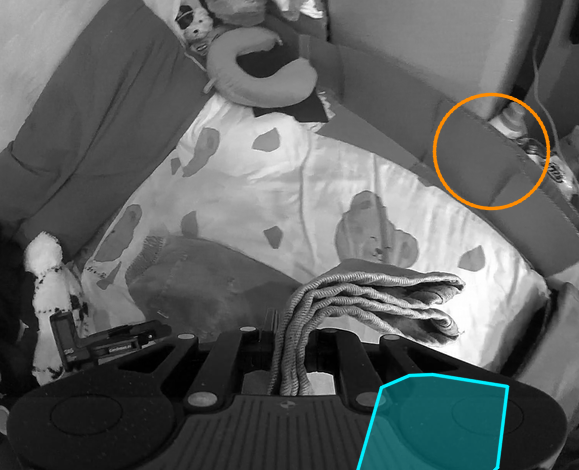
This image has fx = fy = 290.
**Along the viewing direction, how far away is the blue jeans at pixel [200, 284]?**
0.594 metres

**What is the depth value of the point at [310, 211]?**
0.642 metres

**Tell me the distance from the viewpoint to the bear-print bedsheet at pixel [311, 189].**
0.661 metres

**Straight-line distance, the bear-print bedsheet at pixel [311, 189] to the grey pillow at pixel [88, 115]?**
0.590 metres

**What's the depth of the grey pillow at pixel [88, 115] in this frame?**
0.530 metres

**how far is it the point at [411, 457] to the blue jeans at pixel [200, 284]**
0.603 metres

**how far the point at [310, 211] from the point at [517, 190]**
0.457 metres

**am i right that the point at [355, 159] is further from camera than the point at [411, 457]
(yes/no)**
yes

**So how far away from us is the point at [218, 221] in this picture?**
0.667 metres

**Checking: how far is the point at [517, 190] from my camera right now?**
0.430 metres

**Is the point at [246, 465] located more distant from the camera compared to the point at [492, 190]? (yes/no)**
no

